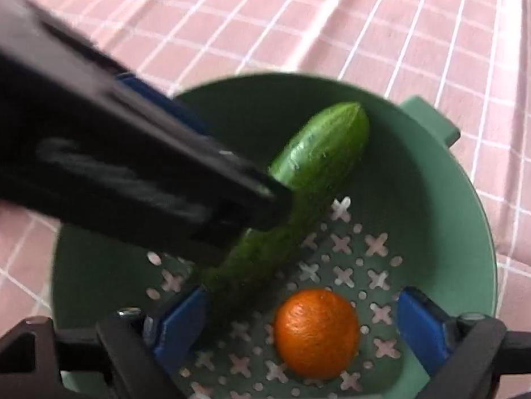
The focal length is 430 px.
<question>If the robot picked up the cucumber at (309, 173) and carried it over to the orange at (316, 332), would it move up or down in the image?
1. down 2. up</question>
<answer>1. down</answer>
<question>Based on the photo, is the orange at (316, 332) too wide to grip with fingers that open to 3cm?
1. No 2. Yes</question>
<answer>2. Yes</answer>
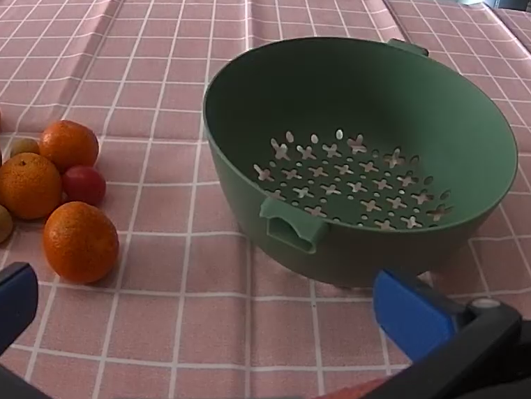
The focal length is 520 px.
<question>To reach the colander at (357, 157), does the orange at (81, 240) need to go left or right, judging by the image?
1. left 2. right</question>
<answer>2. right</answer>
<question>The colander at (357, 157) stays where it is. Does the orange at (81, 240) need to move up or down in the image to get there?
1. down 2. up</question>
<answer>2. up</answer>
